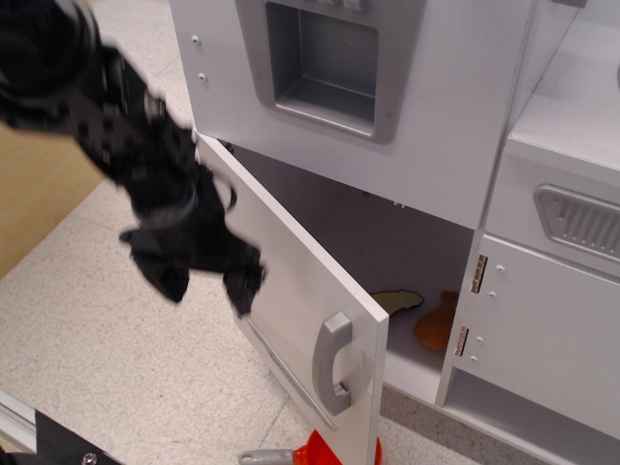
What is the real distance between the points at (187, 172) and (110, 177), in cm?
4.3
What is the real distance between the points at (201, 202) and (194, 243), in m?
0.026
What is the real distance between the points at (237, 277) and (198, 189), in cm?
6.4
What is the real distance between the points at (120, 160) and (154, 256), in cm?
9.7
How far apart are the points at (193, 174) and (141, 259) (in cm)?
9.3
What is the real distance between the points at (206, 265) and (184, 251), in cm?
2.6
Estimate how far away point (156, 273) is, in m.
0.412
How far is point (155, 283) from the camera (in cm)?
42.5
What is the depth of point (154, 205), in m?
0.348
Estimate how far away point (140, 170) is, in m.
0.327
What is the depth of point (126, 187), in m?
0.335
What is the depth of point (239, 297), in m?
0.406
